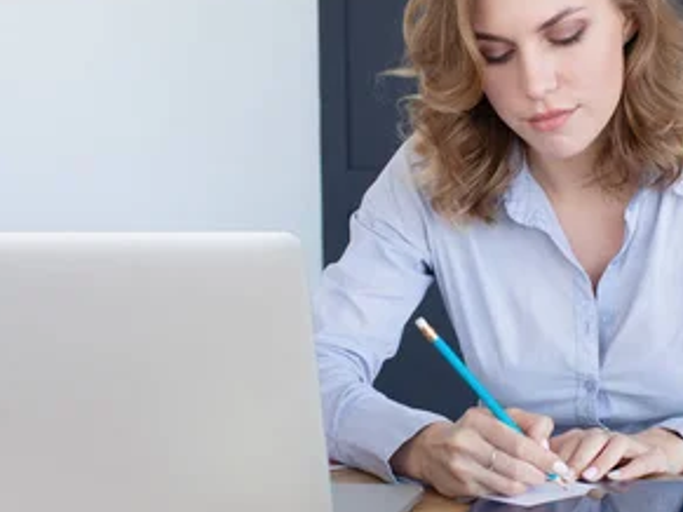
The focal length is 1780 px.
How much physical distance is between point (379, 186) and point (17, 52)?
220 centimetres

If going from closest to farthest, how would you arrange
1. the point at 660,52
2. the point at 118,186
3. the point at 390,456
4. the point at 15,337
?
the point at 15,337, the point at 390,456, the point at 660,52, the point at 118,186

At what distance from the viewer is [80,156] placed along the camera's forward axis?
4.35 meters

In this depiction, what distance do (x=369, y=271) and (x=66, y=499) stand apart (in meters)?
0.76

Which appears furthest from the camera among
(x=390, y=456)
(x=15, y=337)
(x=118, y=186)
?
(x=118, y=186)

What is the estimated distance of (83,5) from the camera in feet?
14.2

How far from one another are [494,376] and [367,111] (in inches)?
110

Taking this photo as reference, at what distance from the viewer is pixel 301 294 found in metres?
1.31

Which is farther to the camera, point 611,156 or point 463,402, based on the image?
point 463,402

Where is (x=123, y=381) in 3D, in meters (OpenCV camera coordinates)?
(-0.17, 0.10, 1.38)

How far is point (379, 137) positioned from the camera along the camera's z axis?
482 centimetres

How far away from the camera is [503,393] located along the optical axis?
209 cm

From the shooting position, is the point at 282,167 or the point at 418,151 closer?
the point at 418,151

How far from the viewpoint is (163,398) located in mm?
1380

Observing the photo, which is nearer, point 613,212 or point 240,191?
point 613,212

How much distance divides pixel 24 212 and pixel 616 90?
8.01 ft

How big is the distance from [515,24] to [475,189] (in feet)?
0.76

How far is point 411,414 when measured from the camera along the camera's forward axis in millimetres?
1796

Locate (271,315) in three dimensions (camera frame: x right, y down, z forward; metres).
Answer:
(-0.05, 0.04, 1.33)

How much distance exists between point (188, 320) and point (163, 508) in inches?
6.6

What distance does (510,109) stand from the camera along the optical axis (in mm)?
1979

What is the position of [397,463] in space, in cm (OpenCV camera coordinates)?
(6, 21, 178)

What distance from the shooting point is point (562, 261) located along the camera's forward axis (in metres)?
2.07
